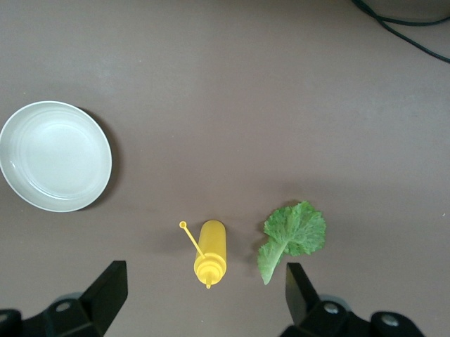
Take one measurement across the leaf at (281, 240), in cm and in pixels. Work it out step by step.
Real size ~ 14.1 cm
Edges: (259, 255), (321, 214)
Apparent size = sqrt((321 - 259)**2 + (255 - 214)**2) = 74 px
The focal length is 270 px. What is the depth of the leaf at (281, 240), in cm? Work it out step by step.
Depth = focal length * real size / apparent size = 270 * 14.1 / 74 = 51.4 cm
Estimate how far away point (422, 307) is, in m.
0.57
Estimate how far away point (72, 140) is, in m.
0.49
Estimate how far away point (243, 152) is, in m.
0.50
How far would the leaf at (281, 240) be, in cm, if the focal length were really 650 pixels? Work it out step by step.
Depth = focal length * real size / apparent size = 650 * 14.1 / 74 = 123.9 cm
